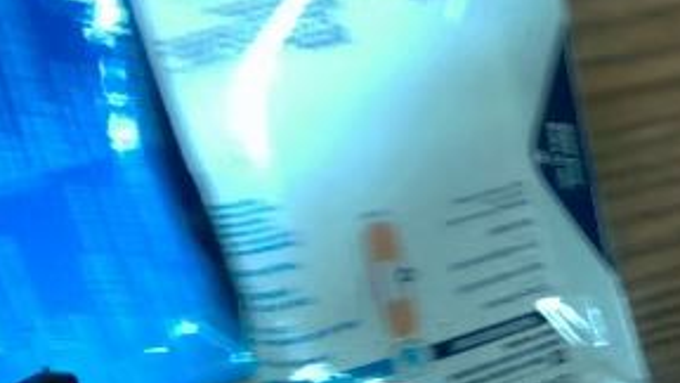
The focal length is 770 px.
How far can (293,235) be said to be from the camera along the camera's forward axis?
0.515 ft

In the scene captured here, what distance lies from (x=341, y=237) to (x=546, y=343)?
0.048 metres

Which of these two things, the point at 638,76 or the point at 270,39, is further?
the point at 638,76

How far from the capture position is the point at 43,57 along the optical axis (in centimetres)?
16.0

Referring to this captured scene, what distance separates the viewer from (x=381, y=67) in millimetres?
146

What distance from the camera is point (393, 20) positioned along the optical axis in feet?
0.473

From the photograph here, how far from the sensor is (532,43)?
0.143 m

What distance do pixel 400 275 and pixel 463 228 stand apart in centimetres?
1.6

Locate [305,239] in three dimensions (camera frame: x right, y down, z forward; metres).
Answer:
(-0.006, 0.009, 0.157)

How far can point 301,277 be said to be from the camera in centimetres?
15.9

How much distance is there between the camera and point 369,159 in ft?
0.496

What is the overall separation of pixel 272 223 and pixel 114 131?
3.7 centimetres

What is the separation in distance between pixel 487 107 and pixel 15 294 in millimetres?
107

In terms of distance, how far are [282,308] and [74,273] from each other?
0.148 ft

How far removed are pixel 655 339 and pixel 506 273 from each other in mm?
64

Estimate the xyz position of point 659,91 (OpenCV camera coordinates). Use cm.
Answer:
(7.7, -2.4, 17.6)

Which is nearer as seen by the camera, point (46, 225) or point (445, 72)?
point (445, 72)

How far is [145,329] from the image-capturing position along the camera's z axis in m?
0.172

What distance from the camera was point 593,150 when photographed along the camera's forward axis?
181 millimetres

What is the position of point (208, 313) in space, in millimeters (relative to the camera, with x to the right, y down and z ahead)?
(-27, 25, 169)

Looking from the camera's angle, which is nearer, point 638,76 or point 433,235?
point 433,235
